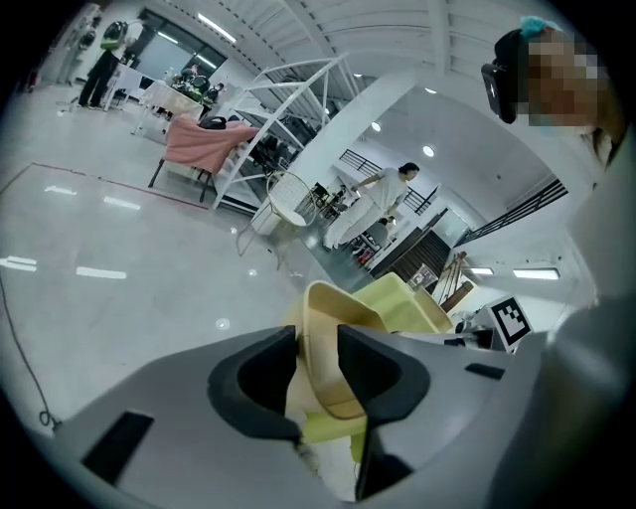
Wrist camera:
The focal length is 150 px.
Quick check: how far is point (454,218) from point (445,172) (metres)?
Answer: My estimate is 2.035 m.
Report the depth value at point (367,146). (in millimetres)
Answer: Approximately 6567 mm.
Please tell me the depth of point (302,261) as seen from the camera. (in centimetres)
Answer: It's roughly 140.8 cm from the lens.
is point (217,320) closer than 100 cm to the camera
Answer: Yes
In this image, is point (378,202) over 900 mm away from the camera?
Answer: Yes
